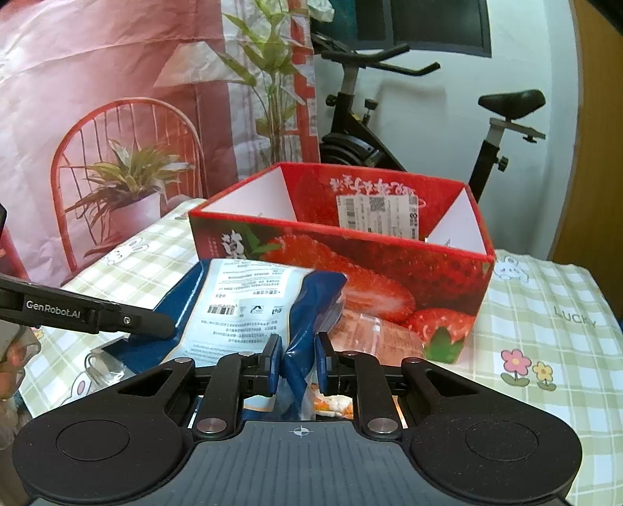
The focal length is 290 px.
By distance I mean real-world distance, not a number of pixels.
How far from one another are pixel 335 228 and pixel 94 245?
1.973 feet

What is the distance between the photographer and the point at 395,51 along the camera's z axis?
0.615 m

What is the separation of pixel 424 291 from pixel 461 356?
0.107 m

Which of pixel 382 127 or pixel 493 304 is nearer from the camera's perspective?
pixel 493 304

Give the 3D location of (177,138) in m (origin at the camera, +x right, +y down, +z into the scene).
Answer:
(-0.306, -0.338, 0.634)

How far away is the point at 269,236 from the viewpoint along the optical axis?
0.269 meters

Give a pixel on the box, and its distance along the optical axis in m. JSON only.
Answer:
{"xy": [351, 253], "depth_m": 0.242}

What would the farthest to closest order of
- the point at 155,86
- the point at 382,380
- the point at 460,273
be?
the point at 155,86 → the point at 460,273 → the point at 382,380

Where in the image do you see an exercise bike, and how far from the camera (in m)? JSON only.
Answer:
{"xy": [350, 122], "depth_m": 1.027}

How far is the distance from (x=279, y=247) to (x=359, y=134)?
0.962m

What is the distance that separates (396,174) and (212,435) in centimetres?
42.1

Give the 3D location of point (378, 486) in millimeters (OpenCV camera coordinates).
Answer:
(14, 37, 38)

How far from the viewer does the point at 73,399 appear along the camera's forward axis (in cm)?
23.5

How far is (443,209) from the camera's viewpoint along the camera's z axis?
390mm

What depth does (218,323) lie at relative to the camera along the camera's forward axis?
0.177 meters

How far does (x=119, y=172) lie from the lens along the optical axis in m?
0.548

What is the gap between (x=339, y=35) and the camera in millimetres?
1186

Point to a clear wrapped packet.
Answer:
[374,331]

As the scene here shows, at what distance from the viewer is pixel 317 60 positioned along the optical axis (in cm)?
103.2

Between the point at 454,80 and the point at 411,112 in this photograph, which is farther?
the point at 411,112
